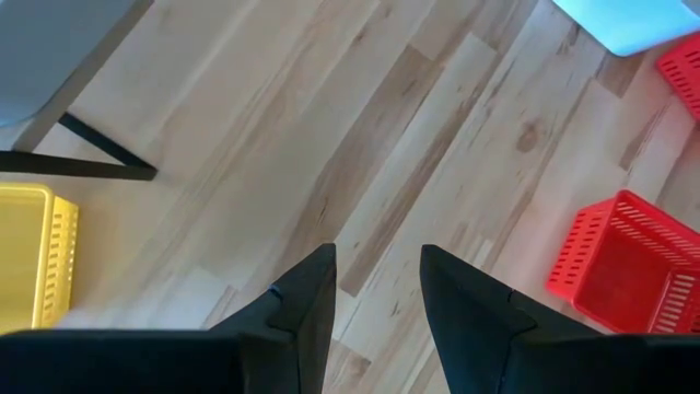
> In the wrist image, what vertical offset does the yellow basket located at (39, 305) have from the end effector's pointing axis? Report lengths in millimeters. Answer in JSON. Positive means down.
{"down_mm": 92}
> how much to nudge the hand left or right for the yellow basket
Report lengths in millimeters. Answer in JSON. Count left as positive.
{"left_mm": 222}
> How far should the end effector advance along its axis to be level with the yellow basket? Report lengths in millimeters. Answer in JSON.
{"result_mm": 101}
